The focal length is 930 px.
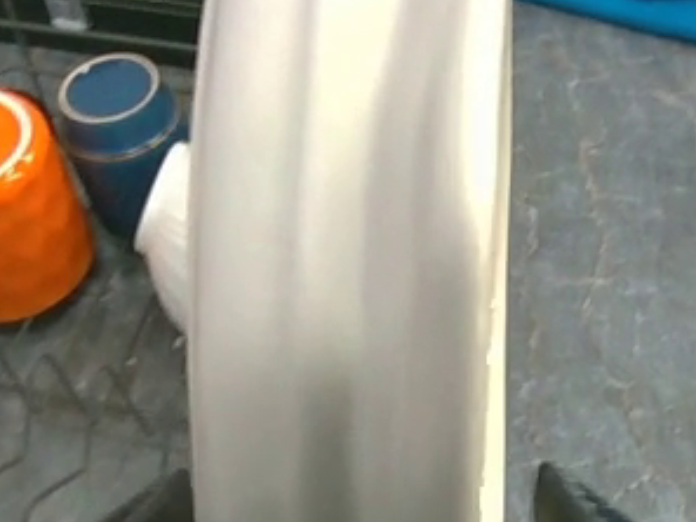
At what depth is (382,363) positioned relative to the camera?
0.076 meters

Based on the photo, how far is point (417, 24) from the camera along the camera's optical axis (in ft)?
0.242

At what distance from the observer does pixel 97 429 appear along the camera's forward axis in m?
0.464

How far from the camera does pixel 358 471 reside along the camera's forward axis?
0.259 feet

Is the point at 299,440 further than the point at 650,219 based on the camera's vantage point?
No

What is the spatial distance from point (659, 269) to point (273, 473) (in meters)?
0.472

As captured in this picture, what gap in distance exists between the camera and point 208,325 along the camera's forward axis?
0.081 meters

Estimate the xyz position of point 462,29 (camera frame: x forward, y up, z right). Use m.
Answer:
(0.073, 0.017, 0.009)

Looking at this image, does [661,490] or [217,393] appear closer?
[217,393]

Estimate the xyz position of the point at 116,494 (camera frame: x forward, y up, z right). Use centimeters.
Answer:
(44.0, -11.4, -11.2)

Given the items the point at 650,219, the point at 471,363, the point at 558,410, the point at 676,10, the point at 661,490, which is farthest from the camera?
the point at 676,10

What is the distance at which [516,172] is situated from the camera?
22.42 inches

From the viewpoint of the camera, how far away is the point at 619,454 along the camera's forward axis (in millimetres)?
441

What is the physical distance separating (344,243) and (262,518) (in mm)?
27

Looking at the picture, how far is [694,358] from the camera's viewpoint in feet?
1.562

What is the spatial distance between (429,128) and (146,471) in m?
0.405

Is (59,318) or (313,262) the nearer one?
(313,262)

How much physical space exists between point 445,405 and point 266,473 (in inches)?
0.71

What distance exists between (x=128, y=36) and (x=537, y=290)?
323mm

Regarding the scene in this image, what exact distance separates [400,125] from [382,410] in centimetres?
2.3

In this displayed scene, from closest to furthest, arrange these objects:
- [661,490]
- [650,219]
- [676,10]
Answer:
[661,490], [650,219], [676,10]

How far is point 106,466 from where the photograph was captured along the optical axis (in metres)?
0.450

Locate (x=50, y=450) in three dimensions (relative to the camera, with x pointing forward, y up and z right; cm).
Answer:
(45.8, -9.5, -14.9)
